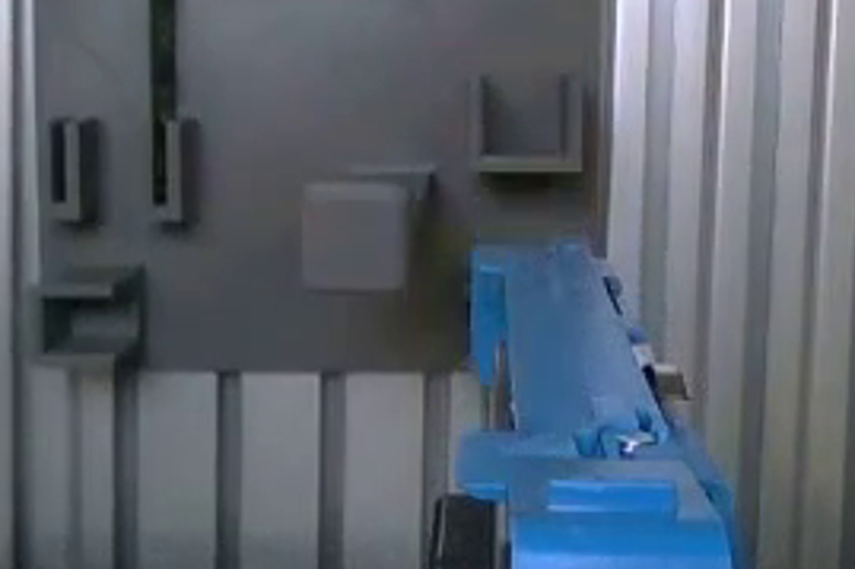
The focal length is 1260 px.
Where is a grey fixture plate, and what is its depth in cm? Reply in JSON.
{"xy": [198, 55], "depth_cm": 45.9}
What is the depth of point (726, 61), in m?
0.469
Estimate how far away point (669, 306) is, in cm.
47.1
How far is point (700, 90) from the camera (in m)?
0.469
